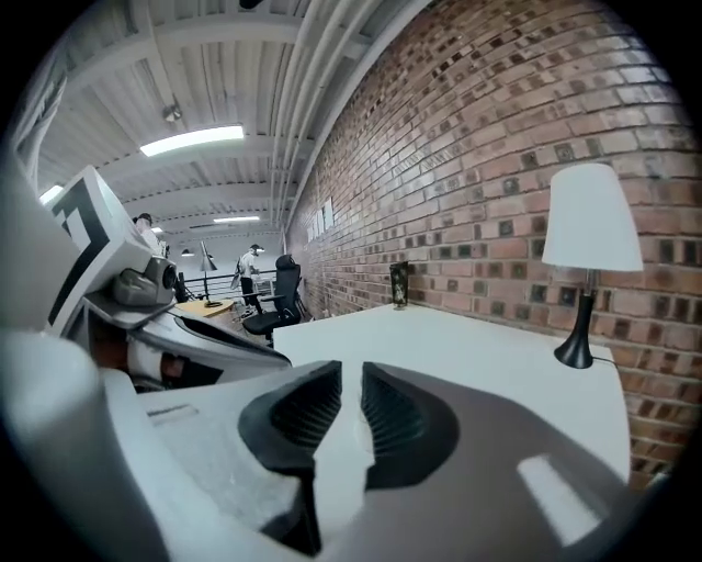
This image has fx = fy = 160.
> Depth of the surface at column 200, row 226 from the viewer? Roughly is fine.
About 376 centimeters.
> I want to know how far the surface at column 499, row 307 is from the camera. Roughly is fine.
About 41 centimeters.
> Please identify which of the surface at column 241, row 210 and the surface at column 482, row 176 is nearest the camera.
The surface at column 482, row 176.
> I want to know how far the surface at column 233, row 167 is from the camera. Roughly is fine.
About 246 centimeters.
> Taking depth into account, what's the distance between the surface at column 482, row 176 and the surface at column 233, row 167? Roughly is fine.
About 390 centimeters.
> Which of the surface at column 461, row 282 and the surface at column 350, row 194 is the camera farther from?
The surface at column 350, row 194.
